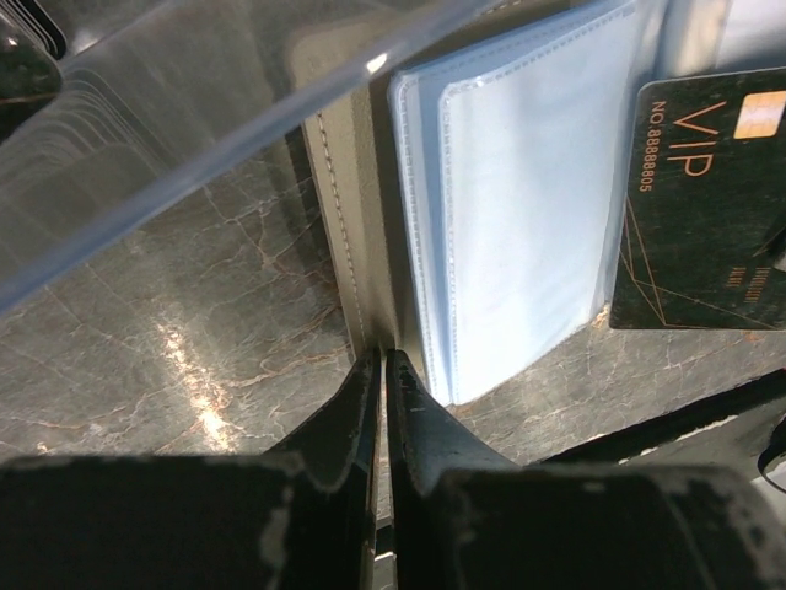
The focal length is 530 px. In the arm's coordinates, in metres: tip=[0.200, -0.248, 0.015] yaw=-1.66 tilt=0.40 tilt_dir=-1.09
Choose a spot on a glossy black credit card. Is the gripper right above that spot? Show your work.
Glossy black credit card: pixel (755, 141)
Going straight down, the gripper lands at: (372, 340)
Offset right in the image ≈ 0.084 m
Offset up in the image ≈ 0.061 m
Image right, in the arm's axes = (cos(yaw), sin(yaw)) = (cos(-1.66), sin(-1.66)) = (-0.089, -0.996)
Image up, in the arm's axes = (-sin(yaw), cos(yaw)) = (0.996, -0.089)
Move = offset right × image right + offset up × image up = 0.084 × (-0.089, -0.996) + 0.061 × (0.996, -0.089) = (0.053, -0.089) m
Goal = tip + move = (0.200, -0.248) + (0.053, -0.089) = (0.253, -0.337) m
Length of the move = √(0.053² + (-0.089)²) = 0.104 m
Lined up (within 0.02 m)? 0.104 ≥ 0.02, so no
